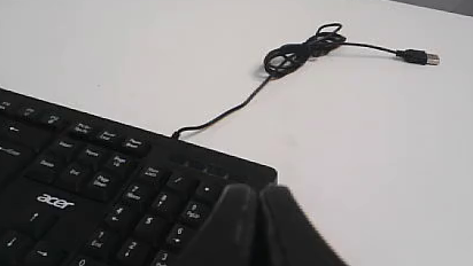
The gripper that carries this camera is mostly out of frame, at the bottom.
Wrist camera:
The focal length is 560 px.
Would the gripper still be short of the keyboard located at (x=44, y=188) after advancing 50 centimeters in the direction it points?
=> nope
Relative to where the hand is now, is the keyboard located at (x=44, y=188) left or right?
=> left
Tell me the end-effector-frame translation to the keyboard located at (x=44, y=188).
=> left 12.0 centimeters, then down 9.4 centimeters, then forward 19.6 centimeters
